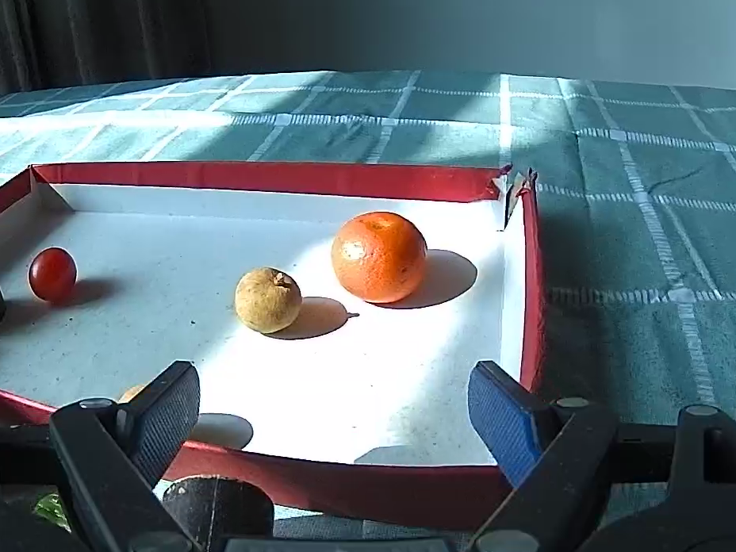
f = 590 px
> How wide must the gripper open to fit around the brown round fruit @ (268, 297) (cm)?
3.0 cm
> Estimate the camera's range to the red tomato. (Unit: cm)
27.9 cm
